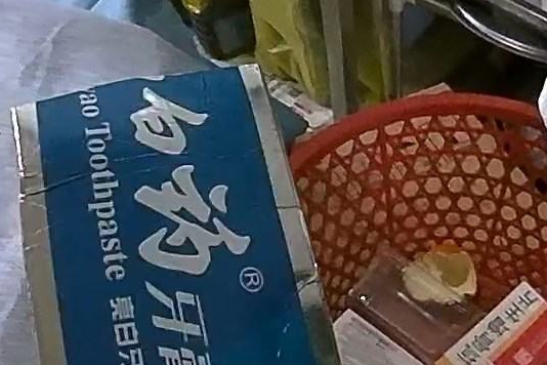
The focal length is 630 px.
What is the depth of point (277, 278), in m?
0.12
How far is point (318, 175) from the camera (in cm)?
35.7
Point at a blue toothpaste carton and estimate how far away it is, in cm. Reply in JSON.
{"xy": [170, 283], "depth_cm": 11.2}
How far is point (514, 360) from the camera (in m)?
0.33
